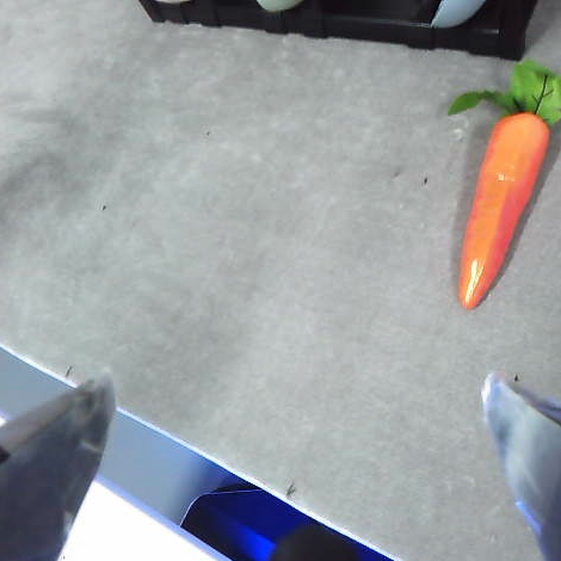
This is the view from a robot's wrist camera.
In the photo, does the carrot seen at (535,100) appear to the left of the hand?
no
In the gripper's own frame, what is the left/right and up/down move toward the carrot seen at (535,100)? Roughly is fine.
The gripper should go 6 in to the right and 2 in up.
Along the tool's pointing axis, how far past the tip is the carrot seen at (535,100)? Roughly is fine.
Something like 11 in.
